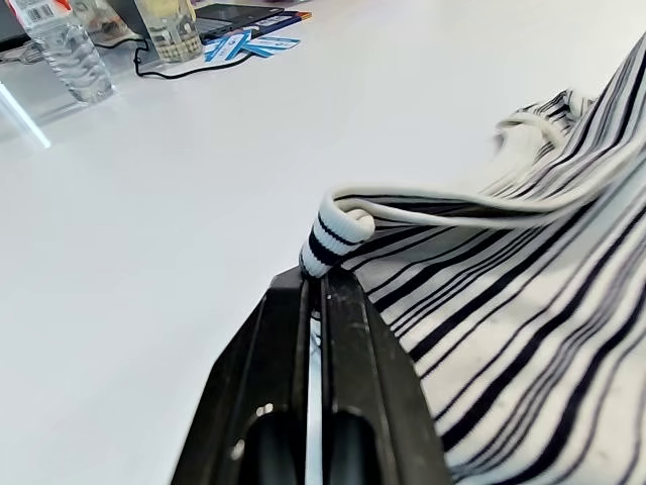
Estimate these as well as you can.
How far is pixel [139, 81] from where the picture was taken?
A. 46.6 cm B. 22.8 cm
A
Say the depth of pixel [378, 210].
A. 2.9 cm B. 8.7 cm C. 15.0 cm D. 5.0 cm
B
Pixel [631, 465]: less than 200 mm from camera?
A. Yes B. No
A
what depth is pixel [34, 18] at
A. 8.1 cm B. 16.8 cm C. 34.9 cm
C
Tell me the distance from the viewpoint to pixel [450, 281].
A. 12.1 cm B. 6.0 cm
A
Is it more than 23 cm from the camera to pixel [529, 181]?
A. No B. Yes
A
